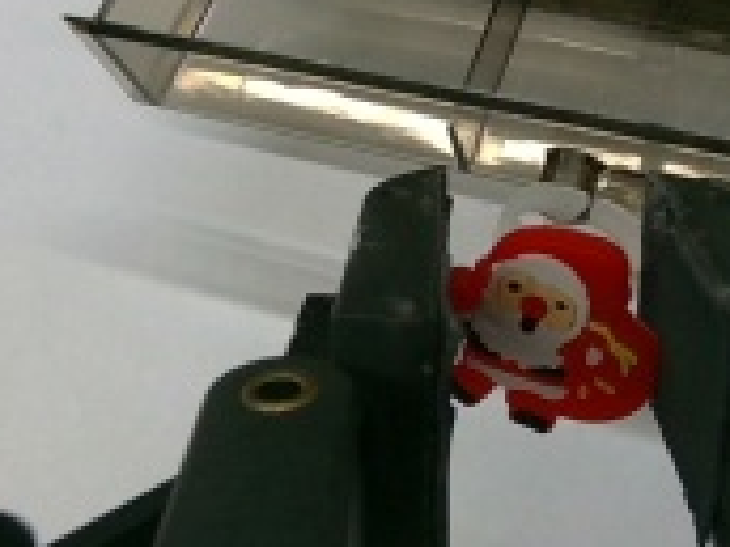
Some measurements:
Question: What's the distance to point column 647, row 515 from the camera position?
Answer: 17 cm

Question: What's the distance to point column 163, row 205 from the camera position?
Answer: 23 cm

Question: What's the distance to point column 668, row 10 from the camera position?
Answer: 22 cm

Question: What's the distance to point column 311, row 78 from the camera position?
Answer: 16 cm

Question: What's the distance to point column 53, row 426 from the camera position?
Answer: 21 cm

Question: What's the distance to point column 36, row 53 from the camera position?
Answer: 27 cm

